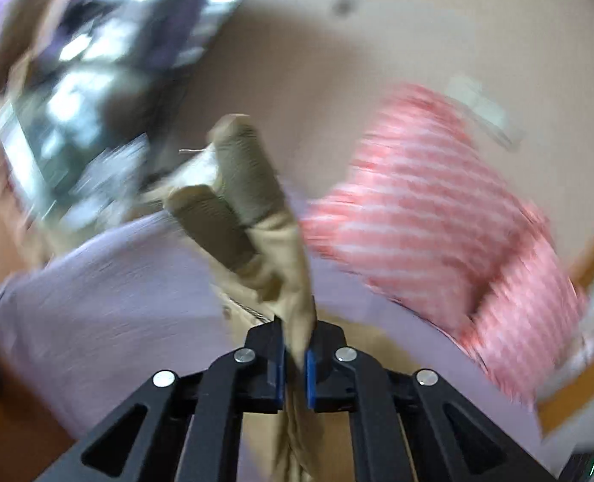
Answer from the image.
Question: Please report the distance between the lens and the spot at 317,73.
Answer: Around 54 centimetres

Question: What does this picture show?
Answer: A gripper is pinching a piece of tan fabric above a lilac-covered surface, with patterned pillows and a shiny plastic-looking package nearby.

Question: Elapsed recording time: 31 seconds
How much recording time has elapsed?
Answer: The elapsed recording time is 31 seconds.

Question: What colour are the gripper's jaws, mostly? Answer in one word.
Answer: Black

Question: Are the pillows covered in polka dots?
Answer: No, they have stripes.

